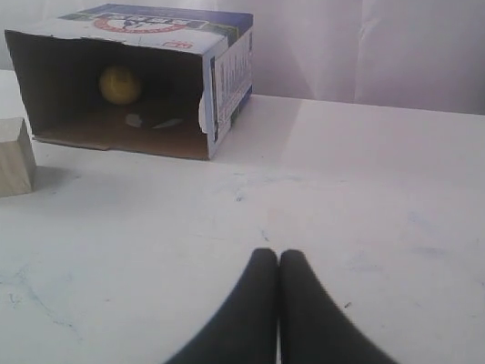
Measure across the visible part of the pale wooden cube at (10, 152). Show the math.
True span ≈ 8.4 cm
Endpoints: (10, 118), (10, 196)
Span in the image = 196 − 118 = 78 px
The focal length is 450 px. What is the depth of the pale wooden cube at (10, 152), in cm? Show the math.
Depth = focal length × true span / span in the image = 450 × 8.4 / 78 = 48.5 cm
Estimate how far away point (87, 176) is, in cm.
51.0
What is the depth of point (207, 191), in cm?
48.9
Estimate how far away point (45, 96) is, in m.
0.59
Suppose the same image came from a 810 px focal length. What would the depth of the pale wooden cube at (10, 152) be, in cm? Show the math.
Depth = focal length × true span / span in the image = 810 × 8.4 / 78 = 87.2 cm
